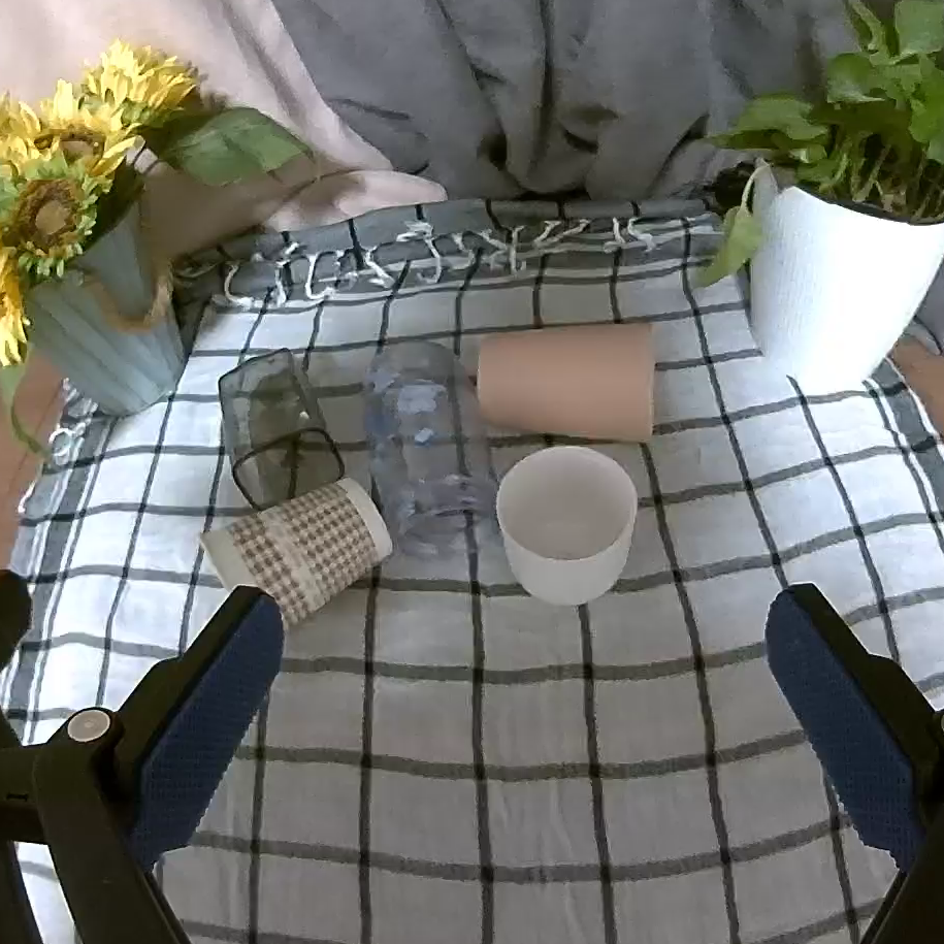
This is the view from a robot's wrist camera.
Q1. For the sunflower vase to have a smaller x coordinate than the tan cup @ 568,382, which way must the x-axis increase across the image: left or right? Format: JSON
A1. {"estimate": "right"}

Q2. Should the camera swing left or right to bring the houndstooth paper cup @ 298,544 toward the centre of the view? Format: JSON
A2. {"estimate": "left"}

Q3. Where would you grab the sunflower vase, its left or right side, to pull it out toward the nearest side edge of the image? Format: JSON
A3. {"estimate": "left"}

Q4. To centre the houndstooth paper cup @ 298,544 in the frame, would a left or right pan of the camera help? Format: JSON
A4. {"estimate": "left"}

